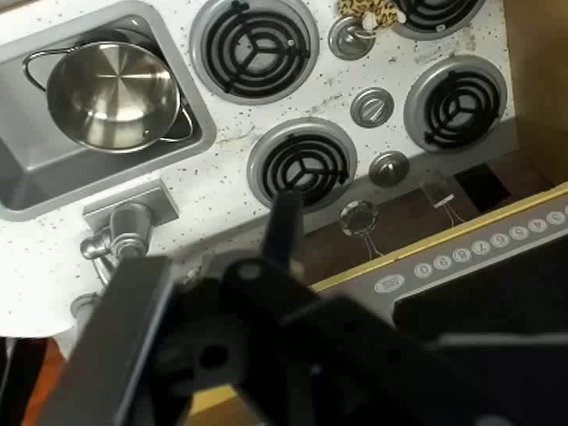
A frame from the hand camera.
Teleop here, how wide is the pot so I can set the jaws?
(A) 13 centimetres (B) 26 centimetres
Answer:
(A) 13 centimetres
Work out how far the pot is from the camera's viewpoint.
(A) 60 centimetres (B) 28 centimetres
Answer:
(A) 60 centimetres
